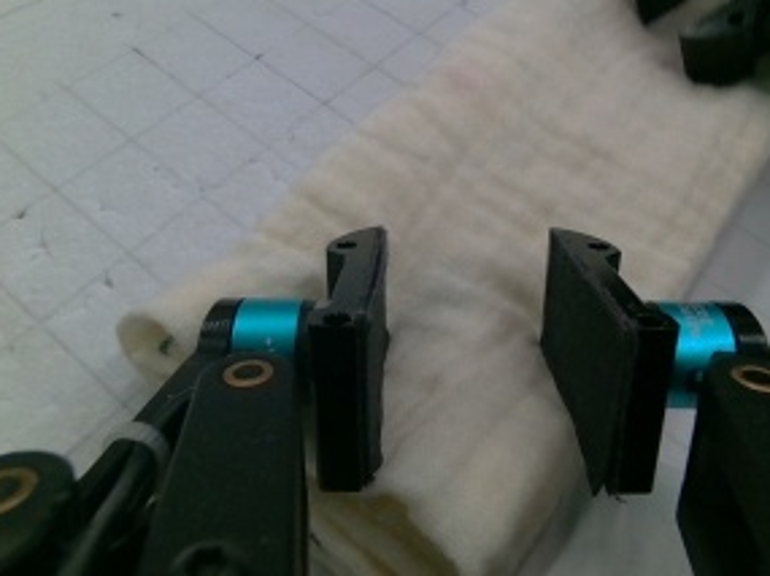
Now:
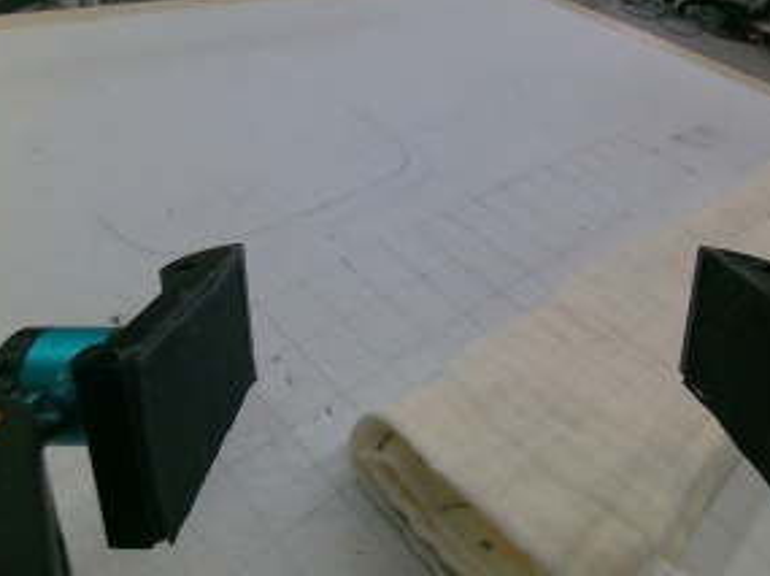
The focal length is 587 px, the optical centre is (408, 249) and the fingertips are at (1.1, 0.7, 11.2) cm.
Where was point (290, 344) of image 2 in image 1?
[45, 187]
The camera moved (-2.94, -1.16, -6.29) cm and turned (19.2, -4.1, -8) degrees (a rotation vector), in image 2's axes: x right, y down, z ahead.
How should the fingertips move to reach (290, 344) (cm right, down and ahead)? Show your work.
Match in image 1: (45, 187)
Lens distortion: small
With the camera's turn undone = (45, 187) rotated by (-19.2, 4.1, 8) degrees = (97, 338)
Parallax in x = 97 - 290 = -193 px
Pixels from centre = 97 - 408 = -311 px
Depth = (focal length * move right - pixels from centre * move ahead) / parallax = (587 * (-2.94) - (-311) * (-6.29)) / (-193) = (-1725.78 - 1956.19) / (-193) = -3681.97 / (-193) = 19.1 cm
Right of the camera = (x - centre x) * depth / focal length = (290 - 408) * 19.1 / 587 = -3.8 cm
Down from the camera = (y - centre y) * depth / focal length = (344 - 249) * 19.1 / 587 = 3.1 cm
From the fingertips = (right, down, depth) - fingertips = (-3.8, 3.1, 19.1) - (1.1, 0.7, 11.2) = (-4.9, 2.4, 7.9) cm
Between the fingers? no
